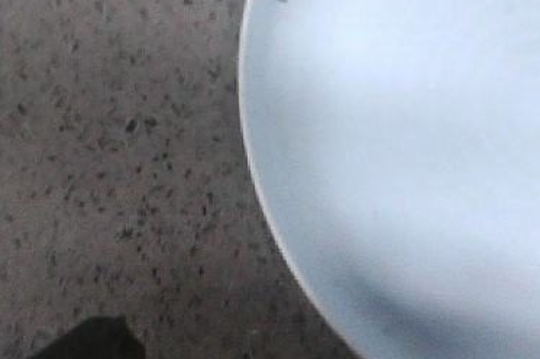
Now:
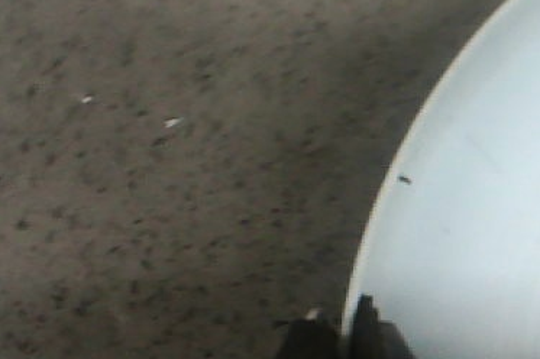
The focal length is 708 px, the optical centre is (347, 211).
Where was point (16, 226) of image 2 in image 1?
[182, 3]
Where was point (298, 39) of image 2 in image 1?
out of view
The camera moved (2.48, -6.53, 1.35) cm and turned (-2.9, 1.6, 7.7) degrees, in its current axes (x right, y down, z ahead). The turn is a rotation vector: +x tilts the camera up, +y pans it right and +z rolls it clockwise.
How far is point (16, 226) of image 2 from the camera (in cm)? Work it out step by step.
In image 1: (182, 3)
Lens distortion: small
Without the rotation = (182, 3) rotated by (2.9, -1.6, -7.7) degrees = (129, -12)
Parallax in y = -12 − 226 = -238 px
Pixels from centre = -12 − 211 = -223 px
Depth = (focal length × move down − pixels from centre × move ahead) / parallax = (708 × (-6.53) − (-223) × 1.35) / (-238) = (-4623.24 − (-301.05)) / (-238) = -4322.19 / (-238) = 18.2 cm
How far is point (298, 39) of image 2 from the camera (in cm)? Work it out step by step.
In image 1: out of view, so can't triangulate
Estimated depth ≈ 20.0 cm
